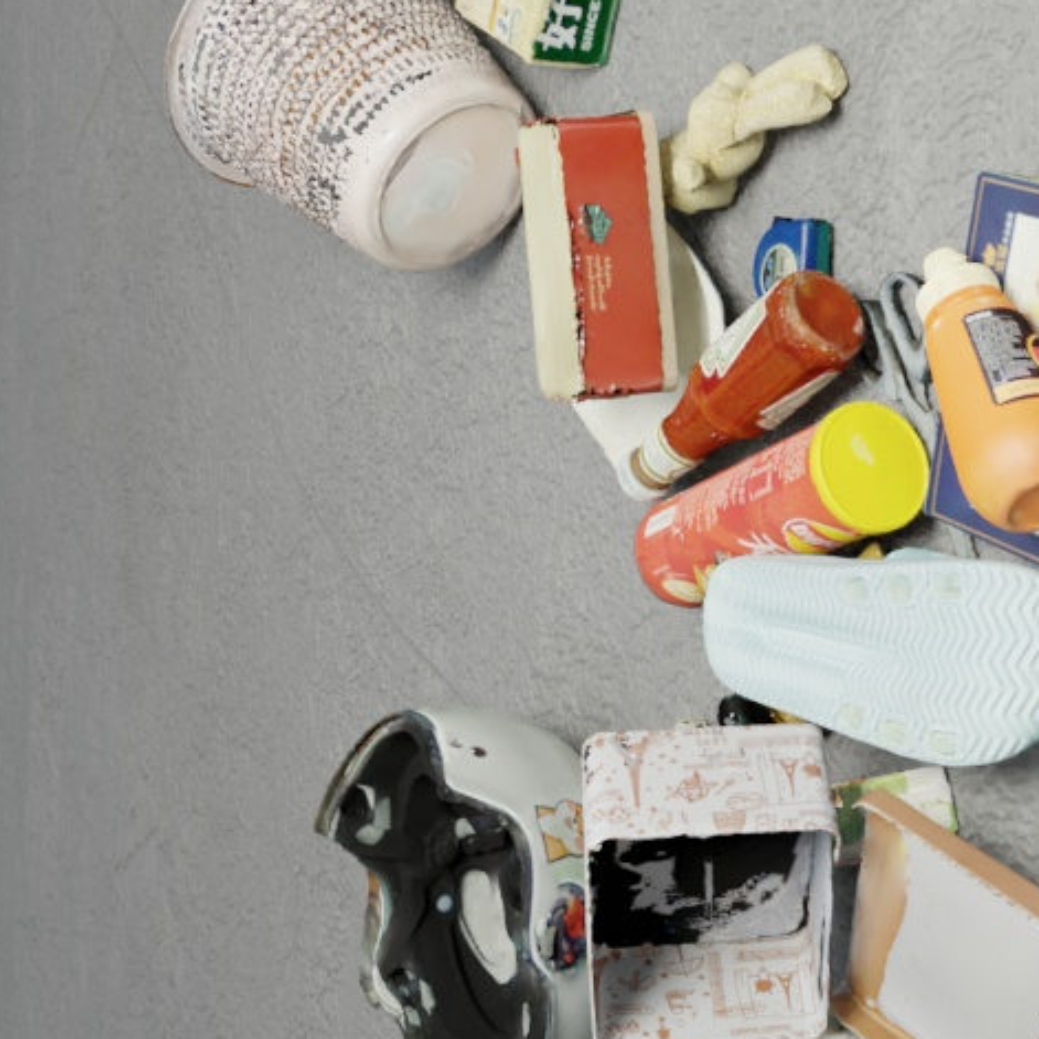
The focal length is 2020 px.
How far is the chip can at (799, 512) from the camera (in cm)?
114.7
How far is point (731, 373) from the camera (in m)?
1.13
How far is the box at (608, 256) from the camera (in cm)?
120.5
